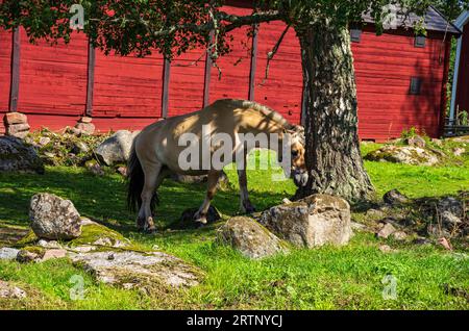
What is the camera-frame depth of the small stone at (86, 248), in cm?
915.6
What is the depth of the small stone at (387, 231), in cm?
1156.2
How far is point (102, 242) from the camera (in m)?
9.672
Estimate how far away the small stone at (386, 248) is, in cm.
1047.3
